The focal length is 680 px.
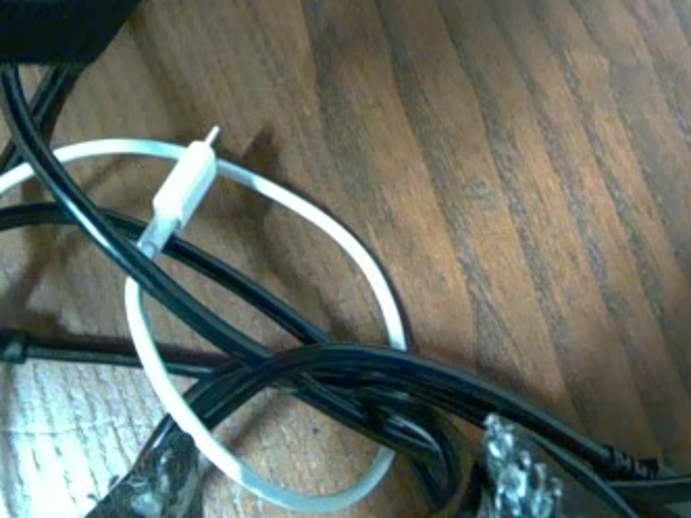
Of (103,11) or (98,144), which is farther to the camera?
(98,144)

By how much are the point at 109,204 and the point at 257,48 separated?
50 millimetres

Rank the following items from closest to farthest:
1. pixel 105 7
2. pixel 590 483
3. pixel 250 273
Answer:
pixel 105 7 < pixel 590 483 < pixel 250 273

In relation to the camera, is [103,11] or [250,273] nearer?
[103,11]

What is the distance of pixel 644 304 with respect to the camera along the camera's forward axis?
0.494 ft

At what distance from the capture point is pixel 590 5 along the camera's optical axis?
0.539 ft

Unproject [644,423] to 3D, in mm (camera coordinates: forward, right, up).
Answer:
(146, 64, -35)

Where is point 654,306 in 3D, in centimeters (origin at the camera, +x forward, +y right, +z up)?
(15.1, 6.8, -1.1)

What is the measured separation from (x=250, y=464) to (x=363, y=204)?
6.1cm

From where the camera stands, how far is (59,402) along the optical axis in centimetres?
14.0

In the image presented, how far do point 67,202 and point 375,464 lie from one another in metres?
0.080

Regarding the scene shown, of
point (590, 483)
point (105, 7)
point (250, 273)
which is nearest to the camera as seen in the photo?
point (105, 7)

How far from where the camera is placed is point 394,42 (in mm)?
160

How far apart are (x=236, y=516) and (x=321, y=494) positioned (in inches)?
0.71

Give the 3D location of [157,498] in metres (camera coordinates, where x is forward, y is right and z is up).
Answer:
(0.080, -0.023, -0.029)

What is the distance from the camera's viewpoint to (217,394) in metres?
0.126

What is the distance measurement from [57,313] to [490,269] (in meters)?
0.095

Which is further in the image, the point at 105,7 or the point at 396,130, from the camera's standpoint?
the point at 396,130

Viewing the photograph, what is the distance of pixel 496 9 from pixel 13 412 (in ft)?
0.467

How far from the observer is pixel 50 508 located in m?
0.136

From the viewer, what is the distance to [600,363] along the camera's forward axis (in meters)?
0.148

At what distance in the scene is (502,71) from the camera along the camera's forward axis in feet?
0.524

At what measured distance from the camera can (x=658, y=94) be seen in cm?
16.1
